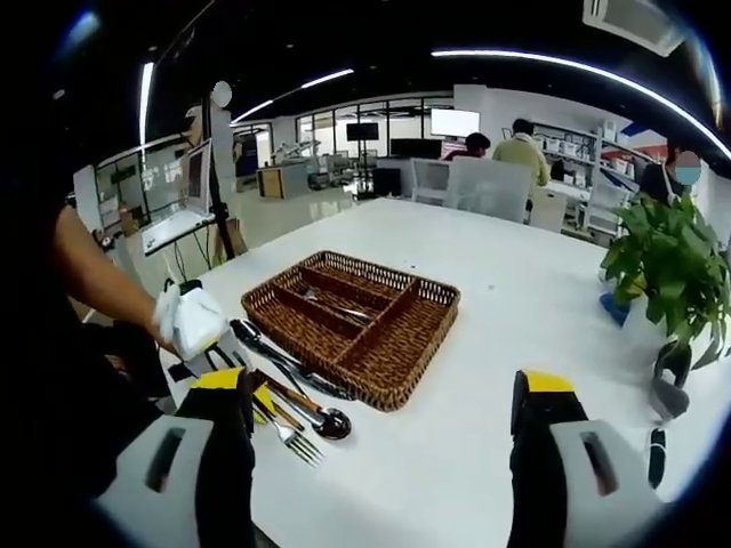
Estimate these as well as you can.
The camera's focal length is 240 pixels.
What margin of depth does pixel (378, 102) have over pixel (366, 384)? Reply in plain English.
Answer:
Depth difference is 460.1 centimeters.
